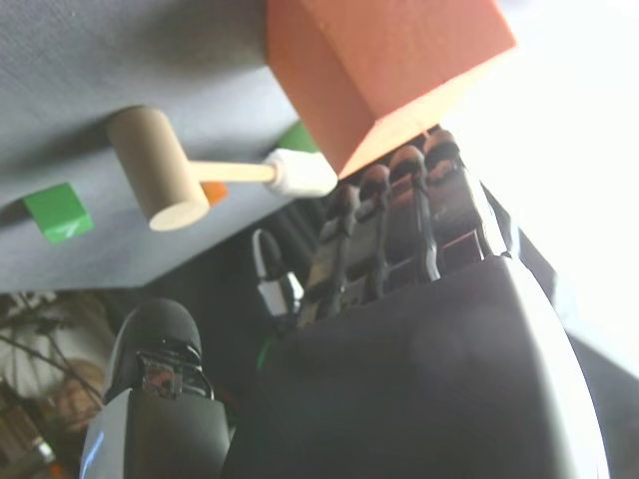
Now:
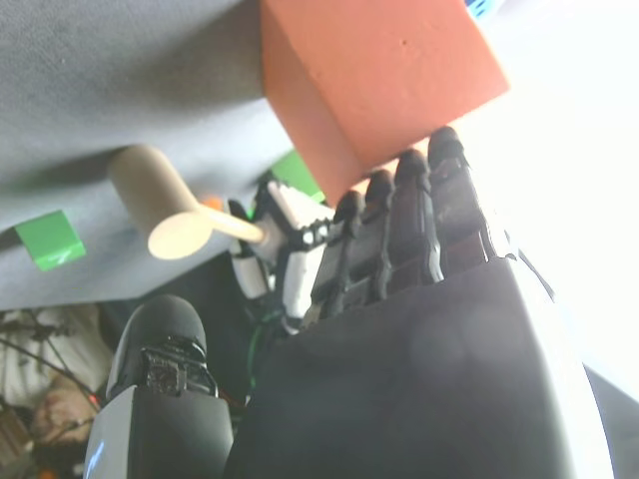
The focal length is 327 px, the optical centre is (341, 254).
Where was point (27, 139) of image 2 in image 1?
[36, 99]
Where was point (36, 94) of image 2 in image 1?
[46, 49]
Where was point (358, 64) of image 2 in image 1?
[366, 17]
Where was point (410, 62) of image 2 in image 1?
[417, 15]
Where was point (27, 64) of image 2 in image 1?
[38, 15]
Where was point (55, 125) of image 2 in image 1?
[64, 85]
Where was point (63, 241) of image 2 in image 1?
[71, 213]
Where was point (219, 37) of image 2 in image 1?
out of view
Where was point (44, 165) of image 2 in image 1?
[52, 130]
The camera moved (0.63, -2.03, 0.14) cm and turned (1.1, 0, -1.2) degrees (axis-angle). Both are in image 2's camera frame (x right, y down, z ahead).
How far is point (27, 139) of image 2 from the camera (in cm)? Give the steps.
Same point in image 1: (36, 99)
Lens distortion: too large to triangulate
Depth by eye ≈ 16.4 cm
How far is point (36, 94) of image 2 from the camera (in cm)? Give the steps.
Same point in image 1: (46, 49)
Lens distortion: too large to triangulate
Depth by eye ≈ 14.5 cm
